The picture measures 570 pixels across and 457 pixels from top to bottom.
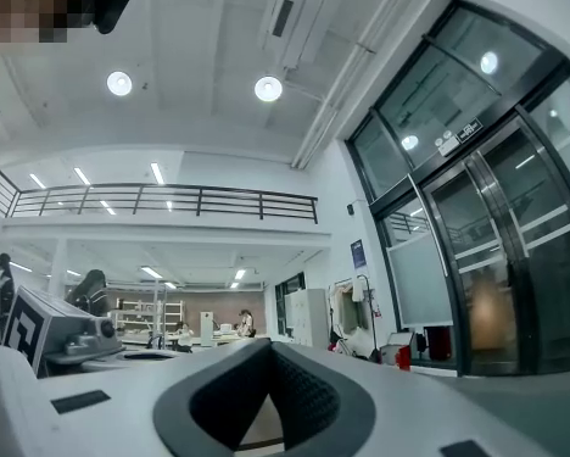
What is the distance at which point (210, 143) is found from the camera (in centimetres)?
400.9

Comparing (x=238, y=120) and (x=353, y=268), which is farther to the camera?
(x=238, y=120)

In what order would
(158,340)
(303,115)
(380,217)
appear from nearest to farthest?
(158,340), (380,217), (303,115)

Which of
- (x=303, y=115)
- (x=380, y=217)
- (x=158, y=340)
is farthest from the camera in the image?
(x=303, y=115)

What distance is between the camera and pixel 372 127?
331.0 centimetres

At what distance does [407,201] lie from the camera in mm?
2590

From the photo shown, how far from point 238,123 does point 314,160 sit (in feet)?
7.223

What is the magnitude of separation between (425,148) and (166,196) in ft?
14.938

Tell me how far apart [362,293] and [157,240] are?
344.2 cm

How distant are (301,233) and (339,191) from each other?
3.732ft

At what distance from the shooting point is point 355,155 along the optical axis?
3.717m

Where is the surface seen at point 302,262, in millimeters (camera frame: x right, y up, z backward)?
(485, -923, -4950)

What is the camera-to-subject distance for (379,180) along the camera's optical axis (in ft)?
10.399

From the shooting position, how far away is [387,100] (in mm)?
2864

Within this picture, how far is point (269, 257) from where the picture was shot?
4854mm

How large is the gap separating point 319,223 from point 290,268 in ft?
6.644

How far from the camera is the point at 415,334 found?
221.9 centimetres

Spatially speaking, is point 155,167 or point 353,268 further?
point 155,167

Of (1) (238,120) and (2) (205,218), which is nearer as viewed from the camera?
(2) (205,218)

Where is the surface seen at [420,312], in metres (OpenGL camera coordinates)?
(1.945, -1.126, -2.134)

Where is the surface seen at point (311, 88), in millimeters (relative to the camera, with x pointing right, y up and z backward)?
(585, 3004, -3527)

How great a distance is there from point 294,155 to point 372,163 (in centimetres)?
206.4

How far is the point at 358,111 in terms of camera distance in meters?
3.251
